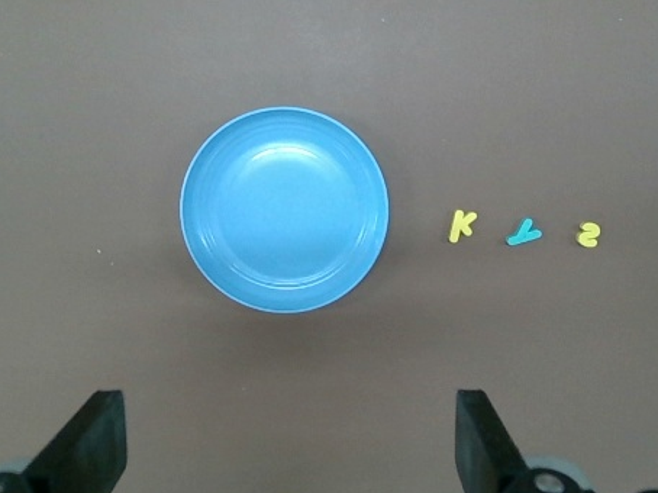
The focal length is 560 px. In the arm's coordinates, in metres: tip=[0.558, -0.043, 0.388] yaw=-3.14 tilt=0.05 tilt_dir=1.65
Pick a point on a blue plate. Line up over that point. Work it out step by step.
Blue plate: at (283, 190)
Spot straight below the gripper: (315, 200)
Error right in the image ≈ -0.032 m
Error up in the image ≈ 0.010 m
Image right, in the arm's axes = (cos(yaw), sin(yaw)) = (cos(-3.14), sin(-3.14)) = (-1.000, -0.002)
Image up, in the arm's axes = (-sin(yaw), cos(yaw)) = (0.002, -1.000)
Move = error right × image right + error up × image up = -0.032 × (-1.000, -0.002) + 0.010 × (0.002, -1.000) = (0.032, -0.010) m
New position = tip + move = (0.558, -0.043) + (0.032, -0.010) = (0.590, -0.053) m
Length of the move = √(0.032² + (-0.010)²) = 0.034 m
Lined up before the move (within 0.02 m)? 0.034 ≥ 0.02, so no
